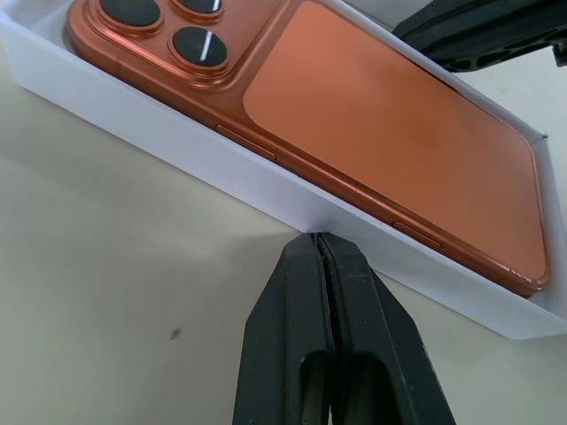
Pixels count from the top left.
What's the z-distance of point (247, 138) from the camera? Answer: Roughly 0.09 metres.
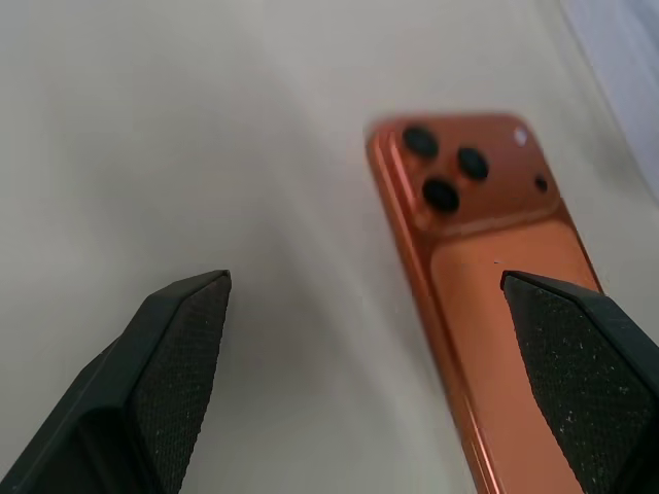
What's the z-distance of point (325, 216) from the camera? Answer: Roughly 0.12 metres.
